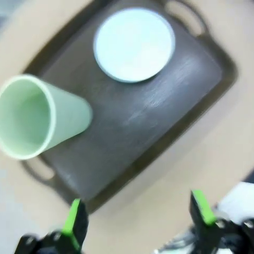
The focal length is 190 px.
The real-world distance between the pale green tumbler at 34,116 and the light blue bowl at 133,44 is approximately 17.8 cm.
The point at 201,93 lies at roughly 31.2 cm from the camera.
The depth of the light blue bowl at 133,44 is 26.3 cm.
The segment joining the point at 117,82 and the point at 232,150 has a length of 24.3 cm.
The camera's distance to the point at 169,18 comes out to 30.4 cm.
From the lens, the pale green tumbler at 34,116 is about 25.5 cm away.
